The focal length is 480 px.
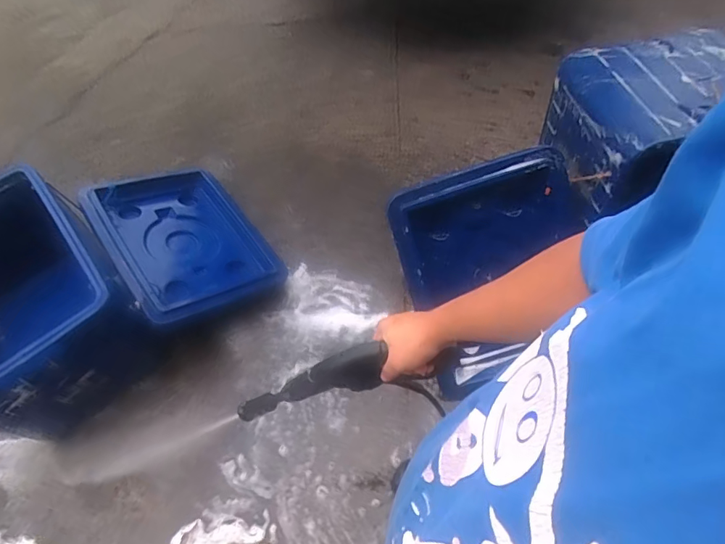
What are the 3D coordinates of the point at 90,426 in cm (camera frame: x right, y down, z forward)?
(-82.7, 46.9, 145.5)

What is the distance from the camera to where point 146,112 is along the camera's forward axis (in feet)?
7.46

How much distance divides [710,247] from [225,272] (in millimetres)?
1532

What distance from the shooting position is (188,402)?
1.51 metres

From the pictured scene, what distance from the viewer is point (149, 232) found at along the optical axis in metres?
1.62

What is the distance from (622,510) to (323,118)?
6.958 ft

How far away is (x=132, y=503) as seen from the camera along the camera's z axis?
137.8 cm

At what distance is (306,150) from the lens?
2.06 meters

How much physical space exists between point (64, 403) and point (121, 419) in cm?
16.7

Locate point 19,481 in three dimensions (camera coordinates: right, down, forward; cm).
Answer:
(-101.4, 61.8, 141.2)

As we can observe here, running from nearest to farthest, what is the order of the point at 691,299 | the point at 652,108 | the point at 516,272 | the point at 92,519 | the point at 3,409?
the point at 691,299 < the point at 516,272 < the point at 652,108 < the point at 3,409 < the point at 92,519

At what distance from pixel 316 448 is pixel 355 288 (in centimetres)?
55.9

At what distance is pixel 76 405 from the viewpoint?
1.38 m

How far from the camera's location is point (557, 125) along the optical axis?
1326 millimetres

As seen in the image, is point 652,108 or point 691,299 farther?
point 652,108

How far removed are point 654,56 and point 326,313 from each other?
3.887 feet

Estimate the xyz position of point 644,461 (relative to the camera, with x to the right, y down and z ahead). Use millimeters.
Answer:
(97, 65, 164)

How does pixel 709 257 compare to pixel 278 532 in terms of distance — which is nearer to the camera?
pixel 709 257

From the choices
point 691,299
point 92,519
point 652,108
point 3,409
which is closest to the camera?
point 691,299

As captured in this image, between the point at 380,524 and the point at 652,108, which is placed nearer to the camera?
the point at 652,108

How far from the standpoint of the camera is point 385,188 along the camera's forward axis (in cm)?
194.4

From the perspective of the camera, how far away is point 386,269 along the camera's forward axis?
1745 mm

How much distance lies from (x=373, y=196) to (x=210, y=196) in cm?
63.4
